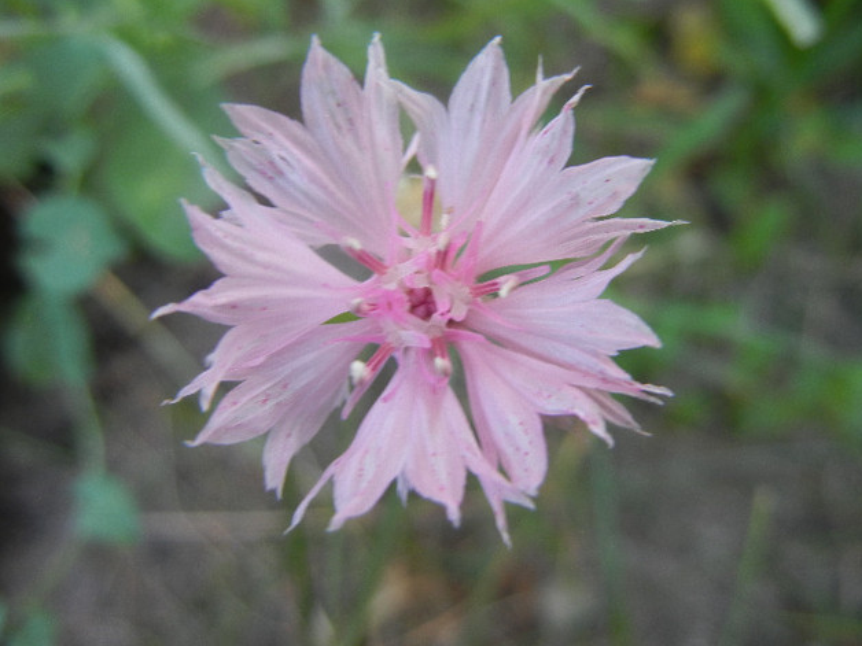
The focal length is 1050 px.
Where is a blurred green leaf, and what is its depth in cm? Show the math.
Pixel: (153, 183)
Edge pixels: (124, 107), (181, 258)
Span in the image = √((181 - 124)² + (258 - 107)²) = 161 px
True span ≈ 1.9 cm
Distance from the camera = focal length · true span / span in the image = 1050 · 1.9 / 161 = 12.4 cm
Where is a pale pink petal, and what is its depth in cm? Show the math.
Pixel: (504, 416)
Edge pixels: (472, 342), (536, 493)
Span in the image = √((536 - 472)² + (493 - 342)²) = 164 px
True span ≈ 1.3 cm
Distance from the camera = focal length · true span / span in the image = 1050 · 1.3 / 164 = 8.3 cm
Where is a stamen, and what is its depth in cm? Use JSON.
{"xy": [365, 376], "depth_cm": 8.1}
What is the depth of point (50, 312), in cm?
13.1
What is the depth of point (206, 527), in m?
0.14
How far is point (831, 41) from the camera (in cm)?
12.9
